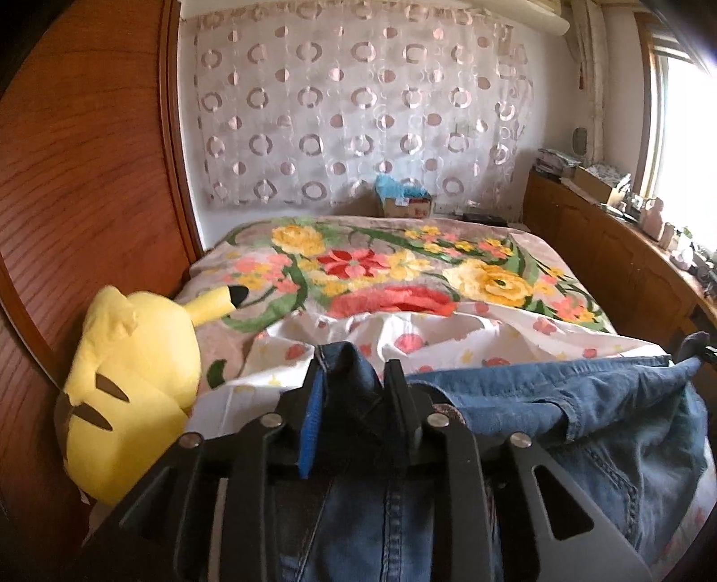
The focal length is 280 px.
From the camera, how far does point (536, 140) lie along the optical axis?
1423 mm

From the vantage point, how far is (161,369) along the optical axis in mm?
335

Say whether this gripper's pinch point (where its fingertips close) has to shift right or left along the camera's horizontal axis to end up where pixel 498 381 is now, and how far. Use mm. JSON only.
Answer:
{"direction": "right", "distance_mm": 134}

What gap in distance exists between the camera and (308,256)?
933 mm

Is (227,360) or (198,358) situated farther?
(227,360)

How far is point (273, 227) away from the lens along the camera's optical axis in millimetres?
1045

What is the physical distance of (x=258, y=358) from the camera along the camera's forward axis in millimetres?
527

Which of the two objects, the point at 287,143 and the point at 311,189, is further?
the point at 311,189

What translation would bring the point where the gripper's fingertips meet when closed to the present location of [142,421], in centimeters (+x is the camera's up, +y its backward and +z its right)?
(-13.3, -13.0, -28.8)

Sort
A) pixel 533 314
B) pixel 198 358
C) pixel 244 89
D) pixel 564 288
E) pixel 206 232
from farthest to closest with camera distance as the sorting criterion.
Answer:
1. pixel 206 232
2. pixel 244 89
3. pixel 564 288
4. pixel 533 314
5. pixel 198 358

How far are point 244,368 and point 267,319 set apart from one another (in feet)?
0.56

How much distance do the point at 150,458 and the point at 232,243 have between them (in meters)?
0.83

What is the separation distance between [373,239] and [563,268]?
83.7 centimetres

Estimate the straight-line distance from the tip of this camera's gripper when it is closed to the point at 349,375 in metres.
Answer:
0.006

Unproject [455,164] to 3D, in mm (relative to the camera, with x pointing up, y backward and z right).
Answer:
(872, -1579, 655)

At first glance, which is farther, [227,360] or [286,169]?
[286,169]

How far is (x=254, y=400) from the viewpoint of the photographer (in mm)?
209

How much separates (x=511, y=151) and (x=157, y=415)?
2144 millimetres

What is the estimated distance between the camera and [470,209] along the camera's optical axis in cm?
174.2

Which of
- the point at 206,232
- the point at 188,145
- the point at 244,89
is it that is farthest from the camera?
the point at 206,232

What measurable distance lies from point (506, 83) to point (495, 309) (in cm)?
169.7

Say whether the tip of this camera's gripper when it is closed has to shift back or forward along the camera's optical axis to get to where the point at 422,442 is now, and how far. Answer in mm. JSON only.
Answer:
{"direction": "back", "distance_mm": 59}

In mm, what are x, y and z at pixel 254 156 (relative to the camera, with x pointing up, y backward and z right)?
(892, -1494, -642)

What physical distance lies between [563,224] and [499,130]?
0.74 meters

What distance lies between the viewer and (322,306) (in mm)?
726

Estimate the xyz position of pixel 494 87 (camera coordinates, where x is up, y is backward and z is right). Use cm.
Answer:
(134.8, -121.0, 88.8)

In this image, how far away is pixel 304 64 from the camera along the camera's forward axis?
1.15 meters
